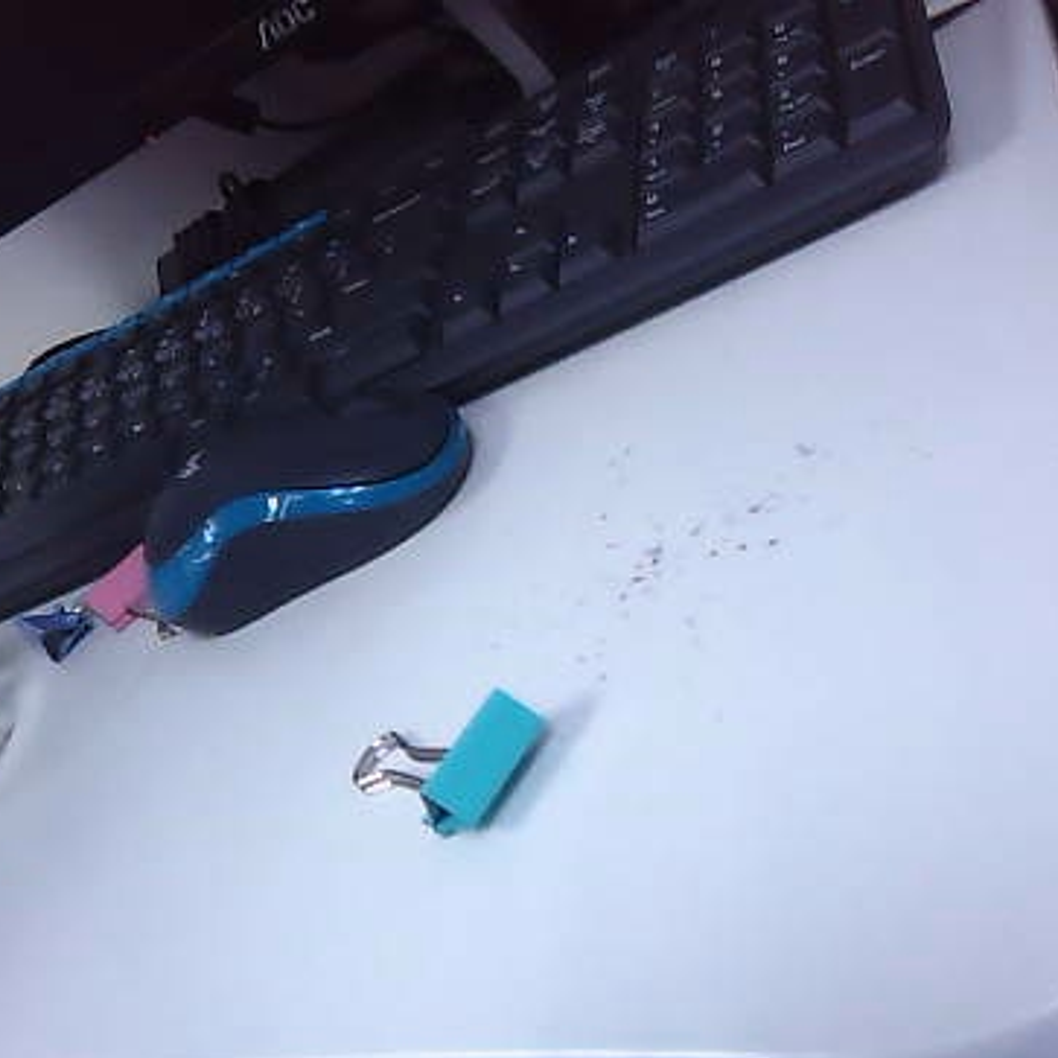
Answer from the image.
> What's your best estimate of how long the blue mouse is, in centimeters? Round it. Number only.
9
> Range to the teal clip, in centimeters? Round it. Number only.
24
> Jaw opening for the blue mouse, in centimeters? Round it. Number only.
5
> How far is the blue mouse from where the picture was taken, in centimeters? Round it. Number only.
34
